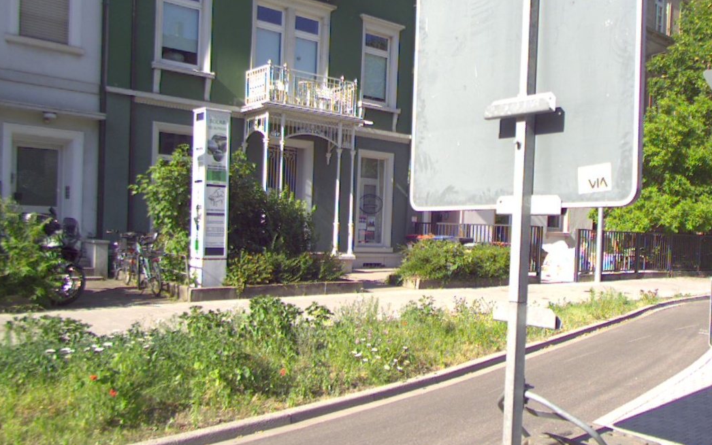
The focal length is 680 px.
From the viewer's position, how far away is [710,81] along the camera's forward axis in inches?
974

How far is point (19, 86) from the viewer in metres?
15.1

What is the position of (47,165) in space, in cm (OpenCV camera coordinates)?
(-708, -127, 1610)

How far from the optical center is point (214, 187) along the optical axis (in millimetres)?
12961

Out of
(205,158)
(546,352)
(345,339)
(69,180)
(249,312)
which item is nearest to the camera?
(345,339)

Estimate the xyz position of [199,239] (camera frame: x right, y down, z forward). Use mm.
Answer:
(-2948, 331, 13028)

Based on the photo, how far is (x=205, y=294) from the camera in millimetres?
12566

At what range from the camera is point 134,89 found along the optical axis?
16.4 m

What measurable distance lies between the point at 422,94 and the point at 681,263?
2431 centimetres

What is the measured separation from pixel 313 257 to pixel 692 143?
16.5 metres

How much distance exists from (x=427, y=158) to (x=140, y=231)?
1438 centimetres

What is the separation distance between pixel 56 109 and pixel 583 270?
1470 centimetres

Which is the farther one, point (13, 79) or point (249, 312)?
point (13, 79)

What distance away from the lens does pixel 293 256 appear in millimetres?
14221

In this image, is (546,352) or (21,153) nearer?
(546,352)

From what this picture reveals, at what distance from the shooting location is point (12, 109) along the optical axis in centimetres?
1507

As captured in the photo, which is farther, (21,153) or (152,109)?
(152,109)

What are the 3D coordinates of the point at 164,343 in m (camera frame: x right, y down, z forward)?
(-1.88, 1.16, 6.76)

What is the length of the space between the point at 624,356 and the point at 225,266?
7.70 m

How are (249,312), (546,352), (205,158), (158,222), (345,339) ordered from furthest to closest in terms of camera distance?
(158,222)
(205,158)
(546,352)
(249,312)
(345,339)

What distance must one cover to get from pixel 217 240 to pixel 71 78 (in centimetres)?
580

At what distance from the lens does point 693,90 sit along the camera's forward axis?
88.3ft

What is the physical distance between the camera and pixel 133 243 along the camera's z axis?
47.2 ft
